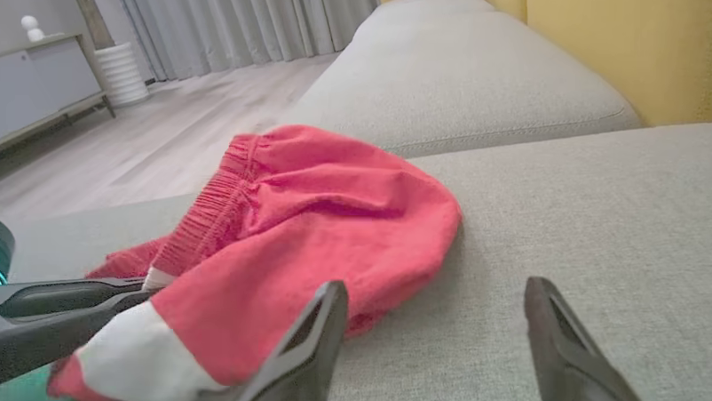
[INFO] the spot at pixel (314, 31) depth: 144.7 in
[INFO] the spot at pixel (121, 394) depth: 7.8 in
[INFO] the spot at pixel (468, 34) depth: 41.0 in
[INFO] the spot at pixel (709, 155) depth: 12.2 in
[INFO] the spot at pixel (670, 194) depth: 10.5 in
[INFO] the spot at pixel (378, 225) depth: 9.1 in
